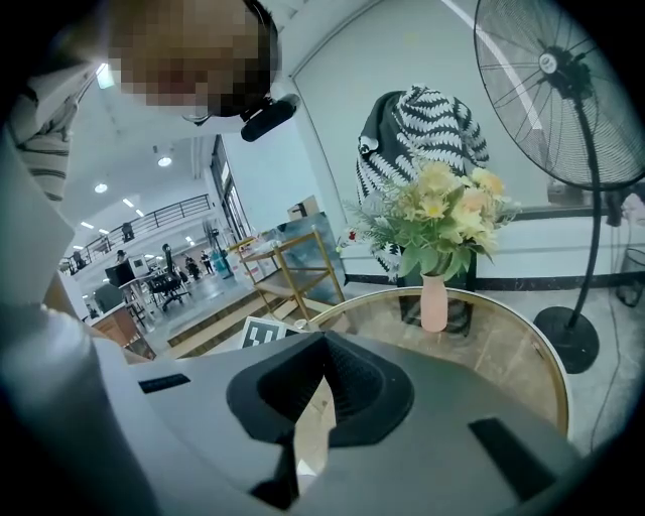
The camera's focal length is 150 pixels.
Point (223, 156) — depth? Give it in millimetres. 3402 millimetres
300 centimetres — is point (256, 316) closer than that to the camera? Yes
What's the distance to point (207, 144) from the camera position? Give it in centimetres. 346.1 centimetres
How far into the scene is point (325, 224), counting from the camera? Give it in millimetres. 1425 millimetres
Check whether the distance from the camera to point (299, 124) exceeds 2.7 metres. No
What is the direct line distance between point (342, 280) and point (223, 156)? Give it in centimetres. 475.7 centimetres
